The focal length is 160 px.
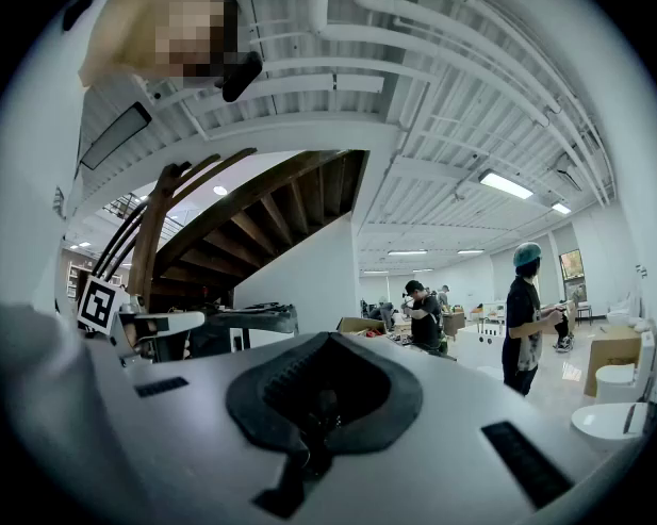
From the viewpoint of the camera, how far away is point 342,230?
242.2cm

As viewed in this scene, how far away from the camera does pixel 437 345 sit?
1.64m

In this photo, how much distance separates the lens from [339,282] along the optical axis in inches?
90.29

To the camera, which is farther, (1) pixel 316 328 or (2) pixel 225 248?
(1) pixel 316 328

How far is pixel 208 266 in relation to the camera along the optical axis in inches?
54.01

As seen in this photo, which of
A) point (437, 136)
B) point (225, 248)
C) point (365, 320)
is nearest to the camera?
point (437, 136)

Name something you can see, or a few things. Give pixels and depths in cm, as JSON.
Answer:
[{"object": "wooden staircase", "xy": [257, 212], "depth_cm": 133.4}, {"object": "black cap", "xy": [414, 288], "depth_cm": 179.1}]

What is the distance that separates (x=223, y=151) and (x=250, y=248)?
110.9 cm

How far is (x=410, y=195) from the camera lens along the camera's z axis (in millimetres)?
2131

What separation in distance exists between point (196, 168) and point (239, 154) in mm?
431

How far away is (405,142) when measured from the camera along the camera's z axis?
3.213ft

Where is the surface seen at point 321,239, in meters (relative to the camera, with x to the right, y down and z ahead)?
(-0.111, -0.348, 2.356)

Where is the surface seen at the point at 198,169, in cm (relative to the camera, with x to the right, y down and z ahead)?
(-112.9, -79.0, 103.8)

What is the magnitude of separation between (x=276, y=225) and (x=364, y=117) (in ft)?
4.11

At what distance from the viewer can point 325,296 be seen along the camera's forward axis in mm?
2240

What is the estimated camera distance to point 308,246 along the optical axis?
2.32 metres

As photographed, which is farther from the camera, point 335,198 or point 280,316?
point 335,198

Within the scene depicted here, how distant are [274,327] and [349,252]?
1.69m
